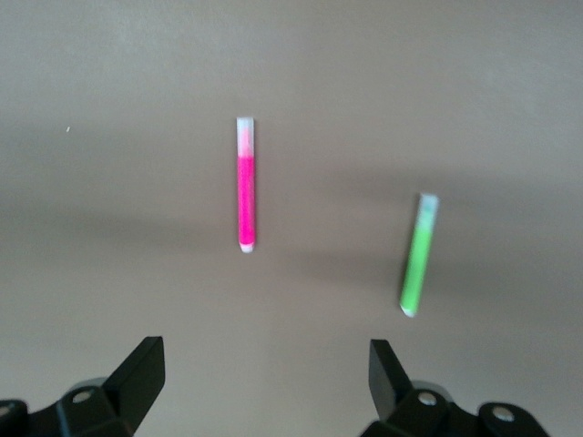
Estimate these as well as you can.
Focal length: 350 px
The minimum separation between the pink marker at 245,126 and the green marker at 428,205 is 16.2cm.
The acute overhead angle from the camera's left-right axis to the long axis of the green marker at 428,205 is 86 degrees.
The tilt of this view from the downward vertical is 18 degrees.
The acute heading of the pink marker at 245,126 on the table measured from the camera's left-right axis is 88 degrees.
